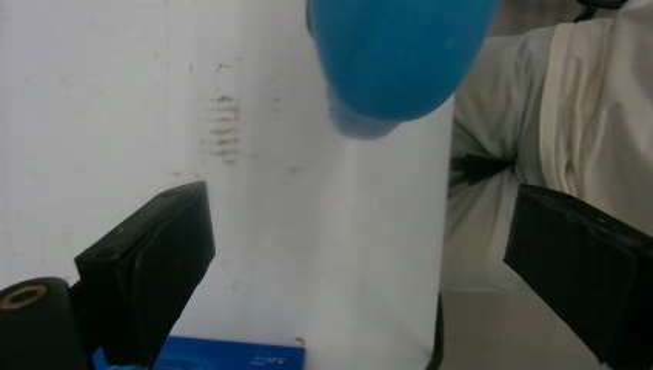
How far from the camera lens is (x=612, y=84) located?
1.297 ft

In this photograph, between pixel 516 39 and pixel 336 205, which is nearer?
pixel 336 205

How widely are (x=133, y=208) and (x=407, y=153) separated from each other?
0.990ft

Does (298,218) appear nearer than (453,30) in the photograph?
No

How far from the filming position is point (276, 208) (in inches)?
14.14

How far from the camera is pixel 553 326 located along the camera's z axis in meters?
1.038

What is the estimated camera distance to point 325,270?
0.363 m

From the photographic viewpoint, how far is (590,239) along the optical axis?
67 millimetres

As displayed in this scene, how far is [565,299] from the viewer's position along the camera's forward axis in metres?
0.074

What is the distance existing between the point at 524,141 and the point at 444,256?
204mm

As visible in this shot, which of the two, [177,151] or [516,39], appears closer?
[177,151]

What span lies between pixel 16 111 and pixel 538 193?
0.482m

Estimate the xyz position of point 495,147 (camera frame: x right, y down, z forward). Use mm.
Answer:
(257, -58, 510)

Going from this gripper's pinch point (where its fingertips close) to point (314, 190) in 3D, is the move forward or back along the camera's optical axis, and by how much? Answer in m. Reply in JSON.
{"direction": "forward", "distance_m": 0.243}

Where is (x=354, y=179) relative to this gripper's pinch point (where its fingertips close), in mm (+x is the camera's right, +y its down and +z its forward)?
(20, -13, 242)

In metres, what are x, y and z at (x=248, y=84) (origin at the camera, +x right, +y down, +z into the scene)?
(-0.082, -0.106, 0.350)

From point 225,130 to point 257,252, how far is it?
0.443ft

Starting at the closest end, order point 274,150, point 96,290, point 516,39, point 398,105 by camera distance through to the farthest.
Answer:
point 96,290
point 398,105
point 274,150
point 516,39

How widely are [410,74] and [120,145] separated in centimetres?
36.4

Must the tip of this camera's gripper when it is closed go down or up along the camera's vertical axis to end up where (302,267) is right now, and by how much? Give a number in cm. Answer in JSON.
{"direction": "down", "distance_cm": 8.2}

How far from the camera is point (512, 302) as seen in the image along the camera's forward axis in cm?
104.2

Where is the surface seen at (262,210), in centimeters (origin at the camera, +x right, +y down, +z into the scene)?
(-6.9, 2.7, 36.0)

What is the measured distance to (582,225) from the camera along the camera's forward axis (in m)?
0.069

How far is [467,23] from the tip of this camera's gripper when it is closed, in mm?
62

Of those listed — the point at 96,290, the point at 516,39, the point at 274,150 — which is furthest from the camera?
the point at 516,39

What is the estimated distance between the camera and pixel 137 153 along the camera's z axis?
0.358 metres

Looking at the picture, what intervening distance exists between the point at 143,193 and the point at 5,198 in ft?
0.507
